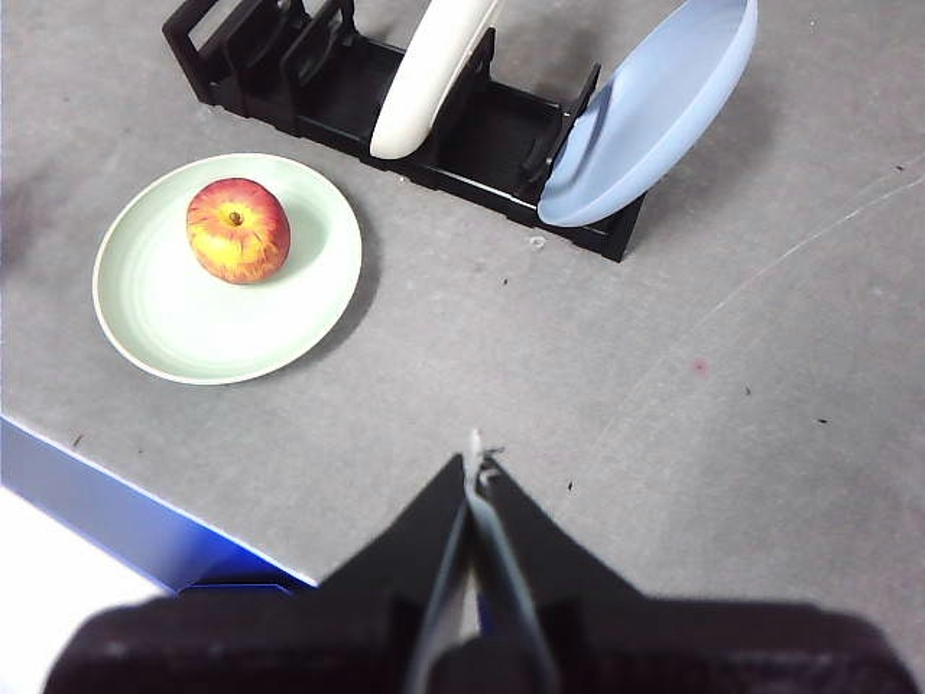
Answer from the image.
(1) If the camera pans right, will the apple drift toward the middle of the frame?
Solution: No.
(2) Would the apple be in the half of this photo touching the neighbouring image if the neighbour went on the left?
Solution: Yes.
(3) Along a one-metre shelf, which could you line up fewer of, end to end: the green plate at (188, 326) or the apple?
Solution: The green plate.
